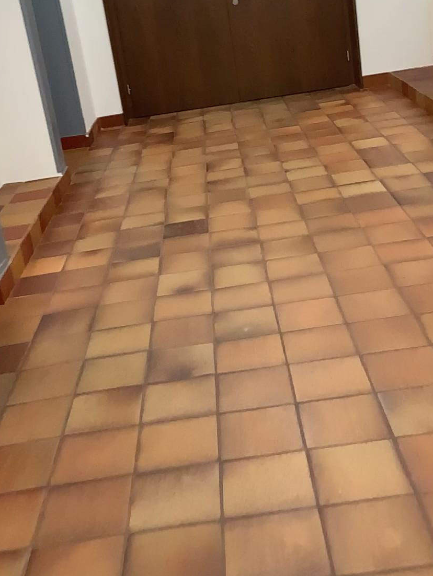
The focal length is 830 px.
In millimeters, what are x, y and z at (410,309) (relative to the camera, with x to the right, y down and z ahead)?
(725, 78, 3141)

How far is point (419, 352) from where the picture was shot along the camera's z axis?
9.30 ft

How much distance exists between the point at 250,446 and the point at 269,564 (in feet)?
1.62

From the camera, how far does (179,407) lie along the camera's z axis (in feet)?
9.03

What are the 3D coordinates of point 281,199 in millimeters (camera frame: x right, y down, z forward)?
(360, -487, 4587)

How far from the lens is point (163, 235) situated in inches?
170

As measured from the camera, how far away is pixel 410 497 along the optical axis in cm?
218

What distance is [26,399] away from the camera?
2938mm

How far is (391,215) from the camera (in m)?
4.10

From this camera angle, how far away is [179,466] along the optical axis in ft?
8.06

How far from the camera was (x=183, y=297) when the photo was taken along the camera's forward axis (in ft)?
11.7

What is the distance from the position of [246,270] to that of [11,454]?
146 cm

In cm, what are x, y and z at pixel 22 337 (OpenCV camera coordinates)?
(-79, 20, 343)

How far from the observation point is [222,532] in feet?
7.09
